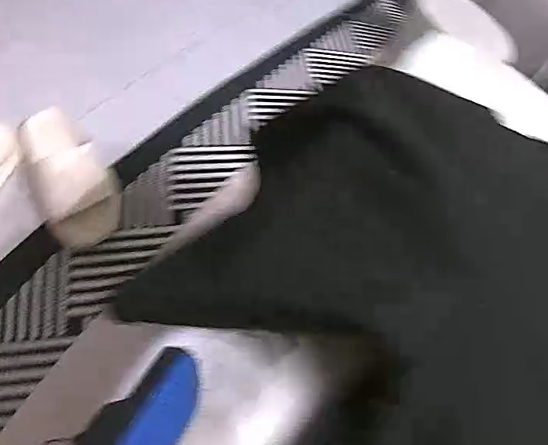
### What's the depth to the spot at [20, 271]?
Roughly 622 mm.

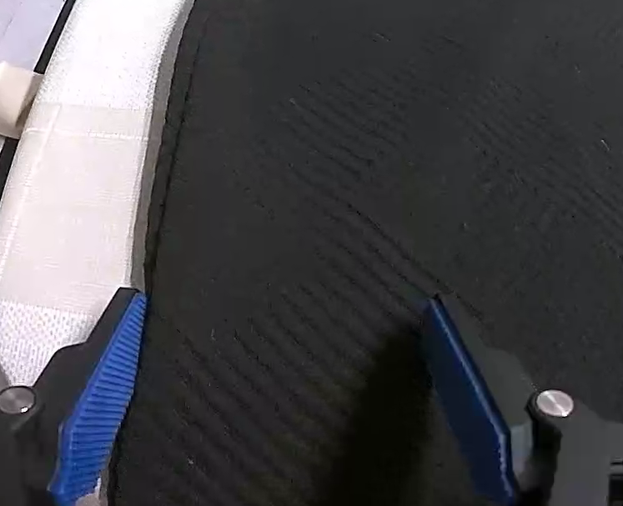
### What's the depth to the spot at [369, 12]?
Roughly 188 mm.

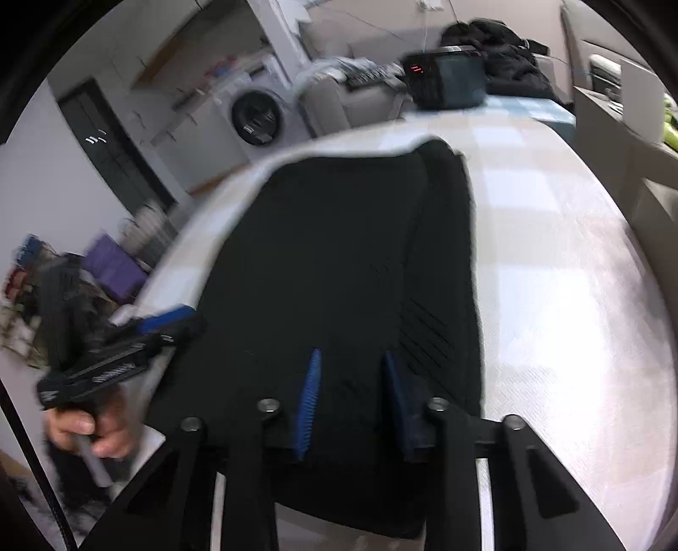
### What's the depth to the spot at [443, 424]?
Roughly 66 mm.

